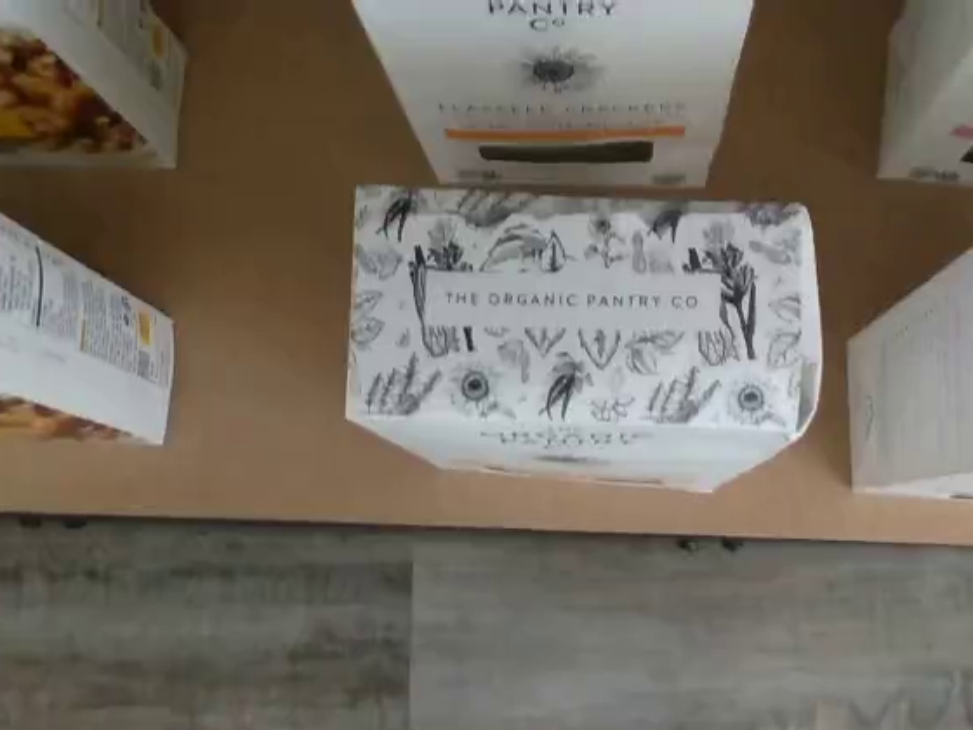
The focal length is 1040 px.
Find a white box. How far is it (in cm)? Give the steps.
Position in the image: (574, 338)
Edge pixels: (351, 330), (820, 351)
Apparent size = √((820 - 351)² + (351 - 330)²) = 469 px
Real size ≈ 12.2 cm
Depth = focal length × real size / apparent size = 1040 × 12.2 / 469 = 27.1 cm
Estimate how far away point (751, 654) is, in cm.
50.6
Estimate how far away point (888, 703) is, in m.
0.497
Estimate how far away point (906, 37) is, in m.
0.428
